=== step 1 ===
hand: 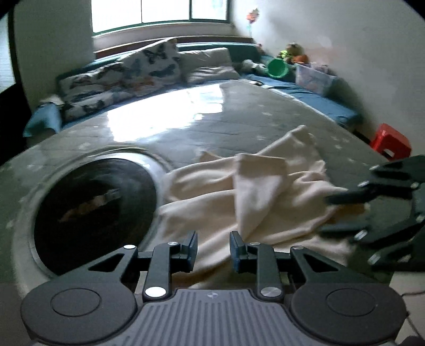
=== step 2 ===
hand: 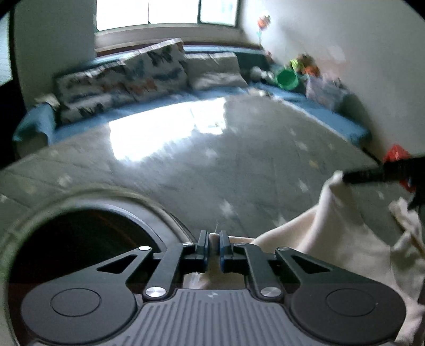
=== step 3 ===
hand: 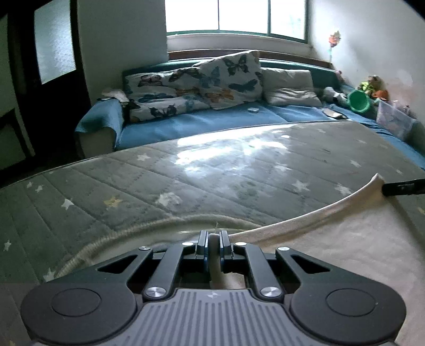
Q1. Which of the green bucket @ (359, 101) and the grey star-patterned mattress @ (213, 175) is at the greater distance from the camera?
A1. The green bucket

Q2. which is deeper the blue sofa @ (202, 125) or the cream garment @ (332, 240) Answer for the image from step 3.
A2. The blue sofa

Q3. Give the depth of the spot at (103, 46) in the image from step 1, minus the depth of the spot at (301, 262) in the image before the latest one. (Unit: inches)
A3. 60.3 inches

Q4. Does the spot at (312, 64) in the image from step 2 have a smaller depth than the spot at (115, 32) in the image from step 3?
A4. No

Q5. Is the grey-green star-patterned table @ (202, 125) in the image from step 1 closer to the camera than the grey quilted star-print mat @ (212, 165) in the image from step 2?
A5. No

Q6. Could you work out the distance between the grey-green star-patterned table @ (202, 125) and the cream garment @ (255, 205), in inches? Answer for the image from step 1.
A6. 10.3 inches

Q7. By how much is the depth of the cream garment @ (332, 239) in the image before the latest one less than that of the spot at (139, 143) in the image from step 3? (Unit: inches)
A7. 33.2 inches

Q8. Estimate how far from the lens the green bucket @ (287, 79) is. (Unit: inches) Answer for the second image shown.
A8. 68.9 inches

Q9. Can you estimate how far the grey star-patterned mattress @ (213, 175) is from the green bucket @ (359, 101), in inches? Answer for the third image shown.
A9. 81.2 inches

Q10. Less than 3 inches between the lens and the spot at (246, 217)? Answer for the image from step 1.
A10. No

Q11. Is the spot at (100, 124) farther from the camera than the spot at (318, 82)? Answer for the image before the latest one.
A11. No

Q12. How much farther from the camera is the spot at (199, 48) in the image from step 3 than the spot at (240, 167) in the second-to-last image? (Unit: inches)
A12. 62.1 inches

